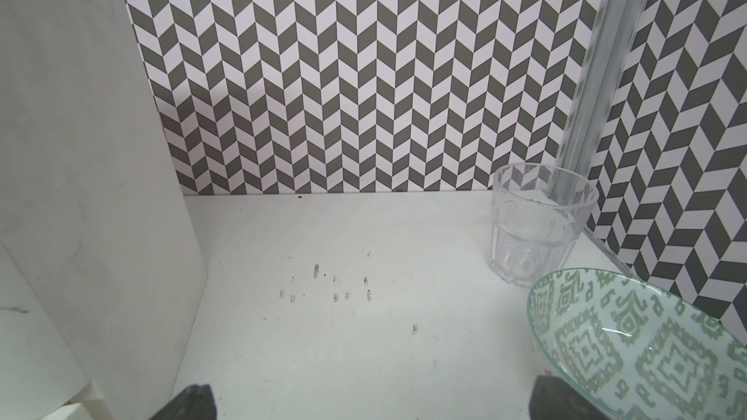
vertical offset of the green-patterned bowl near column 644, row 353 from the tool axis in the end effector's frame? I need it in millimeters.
down: 100 mm
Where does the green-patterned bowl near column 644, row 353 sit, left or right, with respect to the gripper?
right
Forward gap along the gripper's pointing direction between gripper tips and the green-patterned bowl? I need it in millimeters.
approximately 98 mm
